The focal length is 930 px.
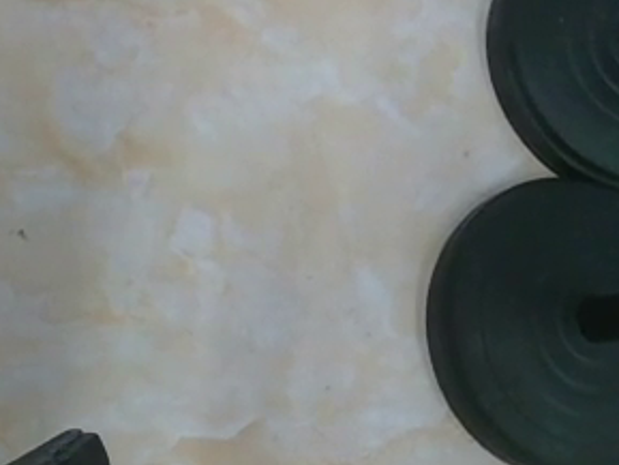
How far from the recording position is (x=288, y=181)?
329mm

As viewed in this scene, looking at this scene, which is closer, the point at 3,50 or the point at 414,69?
the point at 3,50

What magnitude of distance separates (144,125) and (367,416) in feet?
0.41

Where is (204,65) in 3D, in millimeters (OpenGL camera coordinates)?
(-36, 57, -330)

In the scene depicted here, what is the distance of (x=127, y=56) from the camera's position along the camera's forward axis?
1.061 feet

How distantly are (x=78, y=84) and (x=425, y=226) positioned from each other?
0.424 ft

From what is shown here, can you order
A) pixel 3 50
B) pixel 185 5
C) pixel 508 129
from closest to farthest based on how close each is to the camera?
pixel 3 50, pixel 185 5, pixel 508 129

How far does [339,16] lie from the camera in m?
0.35

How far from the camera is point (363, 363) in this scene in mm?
322

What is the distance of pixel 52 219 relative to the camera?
0.997 ft

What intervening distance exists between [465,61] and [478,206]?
60 mm

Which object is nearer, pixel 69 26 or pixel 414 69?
pixel 69 26

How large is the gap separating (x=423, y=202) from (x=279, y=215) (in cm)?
5.5

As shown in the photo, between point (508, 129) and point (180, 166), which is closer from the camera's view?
point (180, 166)

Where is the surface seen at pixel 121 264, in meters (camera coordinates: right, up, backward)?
(-0.061, -0.011, -0.306)

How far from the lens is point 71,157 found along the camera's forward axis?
0.31m

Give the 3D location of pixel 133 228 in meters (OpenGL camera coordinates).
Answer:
(-0.057, 0.001, -0.310)

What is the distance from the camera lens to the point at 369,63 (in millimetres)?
348

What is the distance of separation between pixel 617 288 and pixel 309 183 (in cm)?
12.0

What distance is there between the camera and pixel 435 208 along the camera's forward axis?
34.2 centimetres

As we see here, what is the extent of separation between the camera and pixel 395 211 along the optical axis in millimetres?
338

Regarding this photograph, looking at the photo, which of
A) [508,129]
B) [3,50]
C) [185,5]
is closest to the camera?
[3,50]

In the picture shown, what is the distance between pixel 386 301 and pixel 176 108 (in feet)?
0.32
